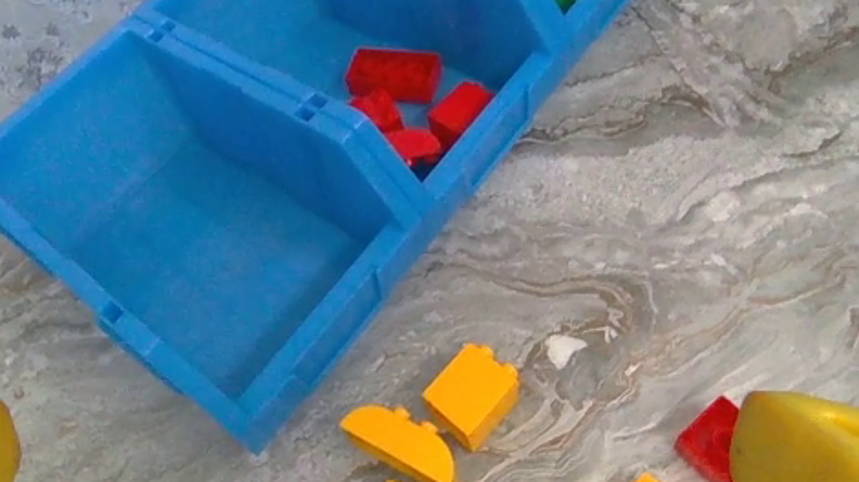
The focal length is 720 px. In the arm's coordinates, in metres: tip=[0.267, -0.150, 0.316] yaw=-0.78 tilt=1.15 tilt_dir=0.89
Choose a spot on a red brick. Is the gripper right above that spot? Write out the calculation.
Red brick: at (702, 437)
Where the gripper would land: below the picture
Error right in the picture ~ 0.099 m
Error up in the picture ~ 0.085 m
Picture right, in the arm's axes = (cos(yaw), sin(yaw)) = (cos(-0.78), sin(-0.78)) = (0.711, -0.703)
Picture up, in the arm's axes = (-sin(yaw), cos(yaw)) = (0.703, 0.711)
Move = error right * picture right + error up * picture up = 0.099 * (0.711, -0.703) + 0.085 * (0.703, 0.711) = (0.130, -0.009) m
New position = tip + move = (0.267, -0.150) + (0.130, -0.009) = (0.397, -0.159) m
Length of the move = sqrt(0.130**2 + (-0.009)**2) = 0.130 m
Lined up (within 0.02 m)? 0.130 >= 0.02, so no
